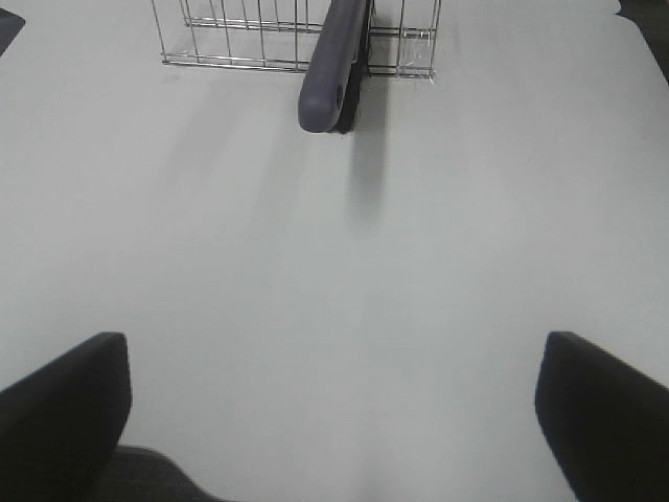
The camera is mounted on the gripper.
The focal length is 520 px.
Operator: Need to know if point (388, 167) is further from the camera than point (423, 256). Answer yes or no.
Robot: yes
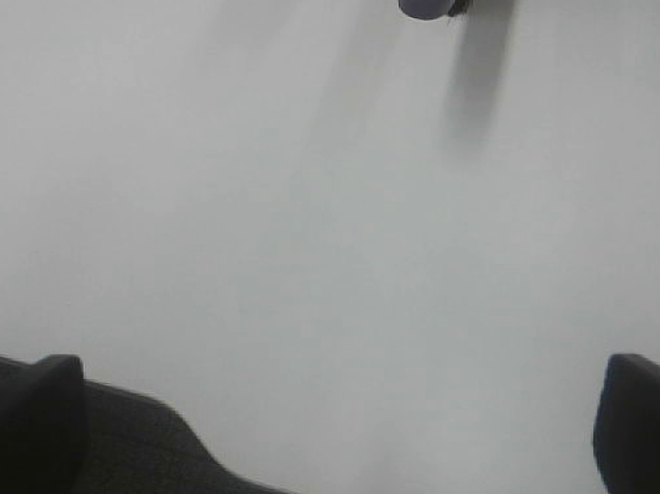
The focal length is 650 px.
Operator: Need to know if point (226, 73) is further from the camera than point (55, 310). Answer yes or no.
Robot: yes
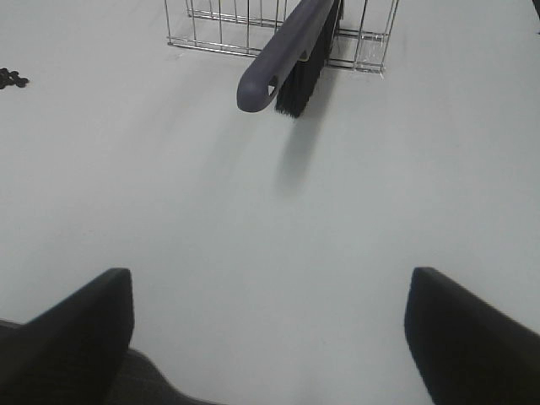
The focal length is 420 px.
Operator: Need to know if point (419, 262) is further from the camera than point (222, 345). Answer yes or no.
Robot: yes
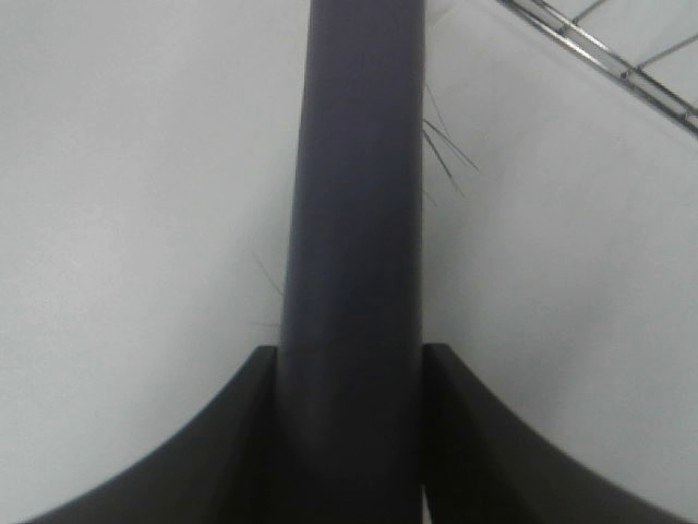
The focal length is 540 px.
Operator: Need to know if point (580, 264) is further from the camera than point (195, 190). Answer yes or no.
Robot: yes
